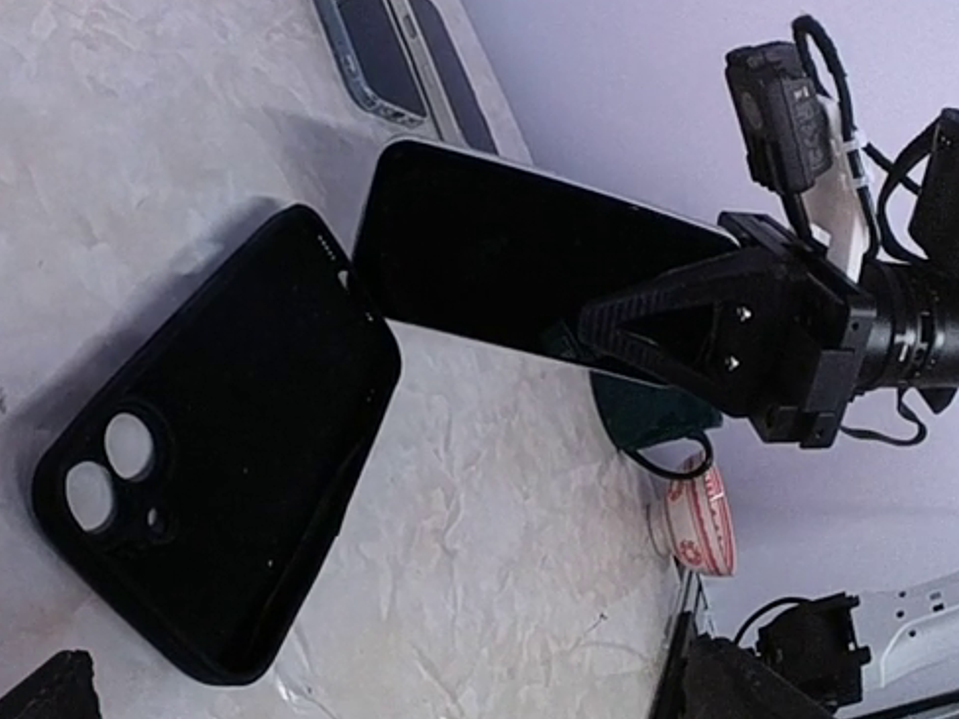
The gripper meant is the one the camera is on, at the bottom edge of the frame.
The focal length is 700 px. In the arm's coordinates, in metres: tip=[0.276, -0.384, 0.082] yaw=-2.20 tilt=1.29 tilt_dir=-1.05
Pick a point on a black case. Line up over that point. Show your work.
Black case: pixel (260, 391)
Going straight down, the gripper lands at: (112, 702)
Offset right in the picture ≈ 0.033 m
Offset up in the picture ≈ 0.094 m
Picture right, in the arm's axes = (cos(yaw), sin(yaw)) = (cos(-2.20), sin(-2.20)) = (-0.589, -0.808)
Picture up, in the arm's axes = (-sin(yaw), cos(yaw)) = (0.808, -0.589)
Move = offset right · picture right + offset up · picture up = 0.033 · (-0.589, -0.808) + 0.094 · (0.808, -0.589) = (0.057, -0.082) m
Goal = tip + move = (0.276, -0.384) + (0.057, -0.082) = (0.333, -0.466) m
Distance to move = √(0.057² + (-0.082)²) = 0.100 m
Already lined up (within 0.02 m)? 0.100 ≥ 0.02, so no
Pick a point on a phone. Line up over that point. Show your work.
Phone: pixel (362, 32)
Going straight down, the gripper lands at: (112, 702)
Offset right in the picture ≈ 0.062 m
Offset up in the picture ≈ 0.328 m
Picture right, in the arm's axes = (cos(yaw), sin(yaw)) = (cos(-2.20), sin(-2.20)) = (-0.589, -0.808)
Picture up, in the arm's axes = (-sin(yaw), cos(yaw)) = (0.808, -0.589)
Move = offset right · picture right + offset up · picture up = 0.062 · (-0.589, -0.808) + 0.328 · (0.808, -0.589) = (0.229, -0.243) m
Goal = tip + move = (0.276, -0.384) + (0.229, -0.243) = (0.505, -0.627) m
Distance to move = √(0.229² + (-0.243)²) = 0.334 m
Already lined up (within 0.02 m)? 0.334 ≥ 0.02, so no
